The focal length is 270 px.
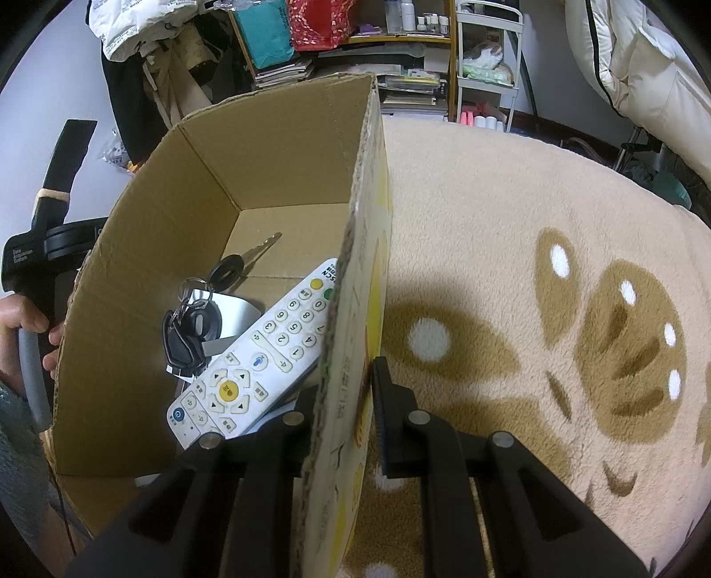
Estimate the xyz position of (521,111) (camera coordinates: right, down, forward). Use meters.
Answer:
(0.717, -0.798, 0.836)

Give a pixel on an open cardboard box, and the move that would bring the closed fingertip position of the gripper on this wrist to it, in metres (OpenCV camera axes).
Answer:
(276,169), offset (-0.061, -0.130, 0.055)

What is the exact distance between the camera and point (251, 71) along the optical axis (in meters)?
0.673

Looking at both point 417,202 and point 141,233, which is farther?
point 417,202

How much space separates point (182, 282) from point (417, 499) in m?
0.210

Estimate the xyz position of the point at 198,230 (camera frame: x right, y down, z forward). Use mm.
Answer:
(-122, -50, 183)

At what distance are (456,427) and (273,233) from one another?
19.3 centimetres

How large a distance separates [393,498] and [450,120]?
1.040m

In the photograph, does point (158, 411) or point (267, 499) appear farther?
point (158, 411)

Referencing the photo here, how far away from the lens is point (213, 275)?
7.22 inches

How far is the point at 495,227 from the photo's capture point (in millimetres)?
193

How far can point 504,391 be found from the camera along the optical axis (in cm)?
14.2

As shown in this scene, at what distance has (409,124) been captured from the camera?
0.917 feet

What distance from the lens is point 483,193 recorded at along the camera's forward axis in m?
0.211

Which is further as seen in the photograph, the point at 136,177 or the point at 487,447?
the point at 136,177

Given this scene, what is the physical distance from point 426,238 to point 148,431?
0.244 metres

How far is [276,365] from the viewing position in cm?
13.7

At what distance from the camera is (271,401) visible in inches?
4.94
